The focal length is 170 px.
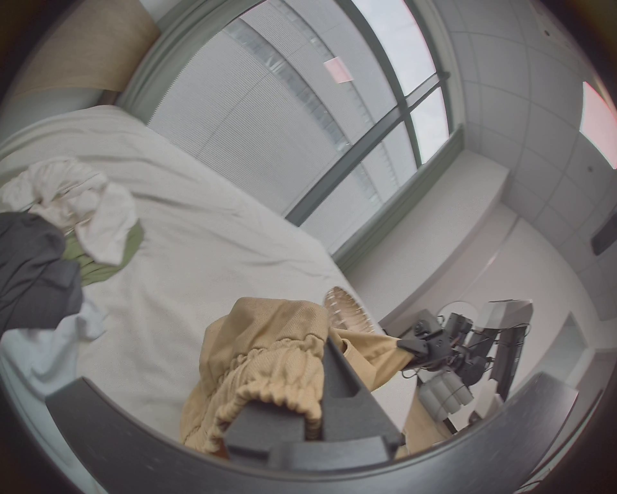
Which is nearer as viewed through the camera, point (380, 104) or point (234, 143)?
point (234, 143)

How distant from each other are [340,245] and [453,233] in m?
1.399

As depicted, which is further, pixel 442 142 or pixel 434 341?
pixel 442 142

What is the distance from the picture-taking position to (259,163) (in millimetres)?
1118

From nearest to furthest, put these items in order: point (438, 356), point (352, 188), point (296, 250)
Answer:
point (438, 356)
point (296, 250)
point (352, 188)

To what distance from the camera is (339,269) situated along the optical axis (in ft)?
6.628

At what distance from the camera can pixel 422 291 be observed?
1950mm

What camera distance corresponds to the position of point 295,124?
41.54 inches

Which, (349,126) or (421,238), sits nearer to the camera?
(349,126)

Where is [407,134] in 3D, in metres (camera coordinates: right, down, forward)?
(1.068, -1.206, 1.403)

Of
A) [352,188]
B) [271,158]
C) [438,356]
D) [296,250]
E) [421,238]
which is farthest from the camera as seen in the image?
[421,238]

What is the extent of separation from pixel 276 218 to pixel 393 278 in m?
1.532

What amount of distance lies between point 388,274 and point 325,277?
50.17 inches

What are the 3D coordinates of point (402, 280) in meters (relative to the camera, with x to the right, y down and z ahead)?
(1.112, 0.388, 1.788)

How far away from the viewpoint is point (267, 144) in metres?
1.059

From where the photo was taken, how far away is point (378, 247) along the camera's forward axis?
203.9 centimetres

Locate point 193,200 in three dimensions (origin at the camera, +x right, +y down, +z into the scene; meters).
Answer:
(-0.389, -0.157, 0.482)

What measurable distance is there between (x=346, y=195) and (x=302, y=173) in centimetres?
49.1

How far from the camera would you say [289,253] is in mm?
827

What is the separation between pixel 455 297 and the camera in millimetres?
1864

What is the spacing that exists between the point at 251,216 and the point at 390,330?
97.44 inches

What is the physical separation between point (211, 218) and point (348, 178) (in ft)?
4.235

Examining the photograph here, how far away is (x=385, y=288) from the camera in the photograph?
1.858 metres
